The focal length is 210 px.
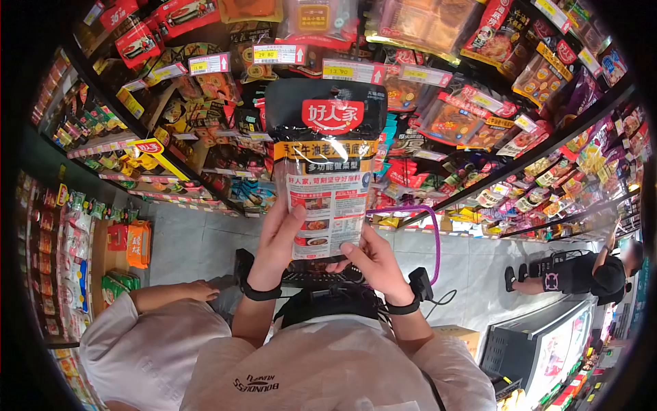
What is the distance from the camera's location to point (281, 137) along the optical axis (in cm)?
20.4

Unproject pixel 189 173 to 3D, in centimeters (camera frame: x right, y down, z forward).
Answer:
(-65.1, -16.1, 75.8)

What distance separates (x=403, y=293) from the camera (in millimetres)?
314

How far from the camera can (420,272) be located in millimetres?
358

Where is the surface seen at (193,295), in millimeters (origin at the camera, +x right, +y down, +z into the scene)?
(-506, 304, 573)

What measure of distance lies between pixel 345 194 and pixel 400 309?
0.229 metres

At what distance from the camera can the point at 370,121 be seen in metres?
0.227

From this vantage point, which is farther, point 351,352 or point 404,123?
point 404,123

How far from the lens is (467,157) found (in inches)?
28.87

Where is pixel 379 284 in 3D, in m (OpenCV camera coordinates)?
(0.063, 0.112, 0.297)

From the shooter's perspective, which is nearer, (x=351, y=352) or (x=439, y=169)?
(x=351, y=352)

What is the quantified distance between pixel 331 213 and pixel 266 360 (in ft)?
0.818

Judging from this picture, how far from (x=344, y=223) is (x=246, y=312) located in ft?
0.799

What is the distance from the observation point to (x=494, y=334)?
4.212 ft

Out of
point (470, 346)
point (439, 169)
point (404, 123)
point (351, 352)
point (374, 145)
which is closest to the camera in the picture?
point (374, 145)

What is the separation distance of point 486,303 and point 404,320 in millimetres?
1835

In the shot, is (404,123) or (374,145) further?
(404,123)

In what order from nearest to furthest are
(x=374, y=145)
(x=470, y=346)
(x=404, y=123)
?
(x=374, y=145) → (x=404, y=123) → (x=470, y=346)

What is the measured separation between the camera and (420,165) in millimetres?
934

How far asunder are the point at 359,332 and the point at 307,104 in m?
0.393

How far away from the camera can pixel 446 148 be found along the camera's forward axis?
90.2 centimetres

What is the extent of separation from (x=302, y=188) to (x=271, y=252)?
0.294 feet

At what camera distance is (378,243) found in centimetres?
31.0
